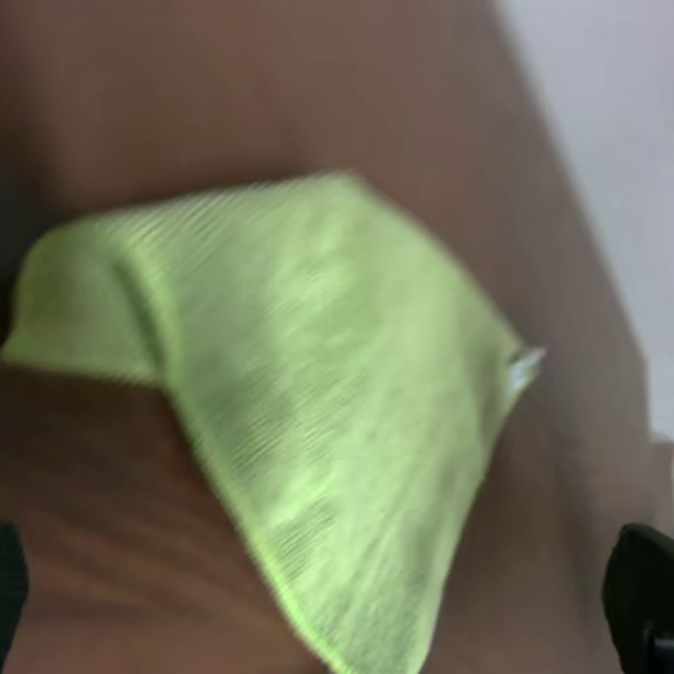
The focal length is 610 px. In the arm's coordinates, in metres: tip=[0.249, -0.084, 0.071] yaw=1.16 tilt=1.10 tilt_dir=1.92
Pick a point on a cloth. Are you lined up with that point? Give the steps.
Cloth: pixel (264, 298)
Where the gripper would land if lowered straight down: (11, 519)
Offset right in the image ≈ 0.058 m
Offset up in the image ≈ 0.062 m
Image right, in the arm's axes = (cos(yaw), sin(yaw)) = (cos(1.16), sin(1.16)) = (0.399, 0.917)
Image up, in the arm's axes = (-sin(yaw), cos(yaw)) = (-0.917, 0.399)
Move = offset right × image right + offset up × image up = 0.058 × (0.399, 0.917) + 0.062 × (-0.917, 0.399) = (-0.034, 0.078) m
Target = tip + move = (0.249, -0.084) + (-0.034, 0.078) = (0.215, -0.006) m
Distance to move = √((-0.034)² + 0.078²) = 0.085 m
Lined up (within 0.02 m)? 0.085 ≥ 0.02, so no
